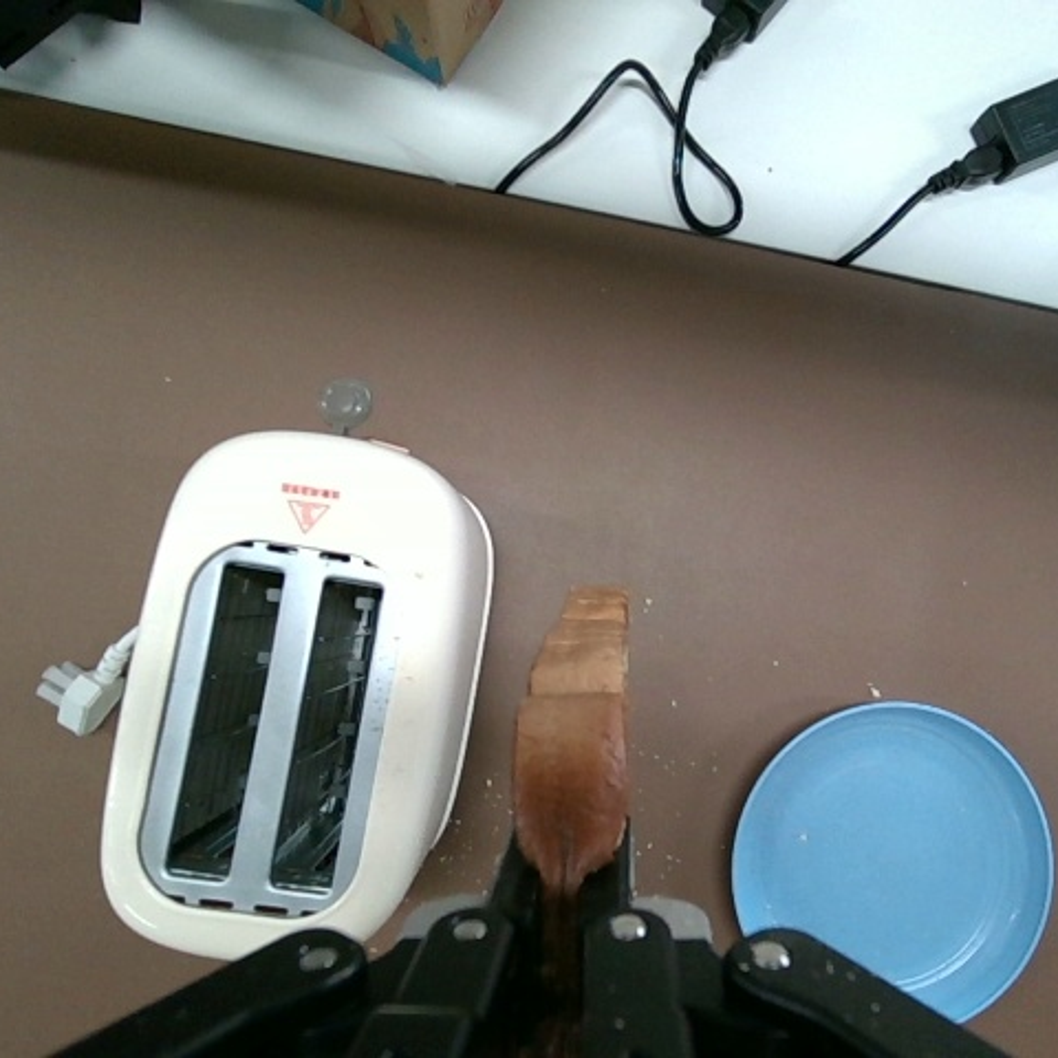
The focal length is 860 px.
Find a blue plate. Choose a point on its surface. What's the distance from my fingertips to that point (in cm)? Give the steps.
Where the fingertips would meet: at (568, 861), depth ≈ 16.4 cm
Blue plate: at (891, 832), depth ≈ 52.9 cm
Forward = object depth - fingertip depth = 52.9 - 16.4 = 36.5 cm
Right of the fingertips ≈ 17.8 cm
Down from the fingertips ≈ 12.0 cm
Distance = √(forward² + right² + down²) = √(36.5² + 17.8² + 12.0²) = 42.3 cm
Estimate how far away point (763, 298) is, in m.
0.555
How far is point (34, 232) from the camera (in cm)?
51.1
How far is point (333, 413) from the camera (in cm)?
37.9
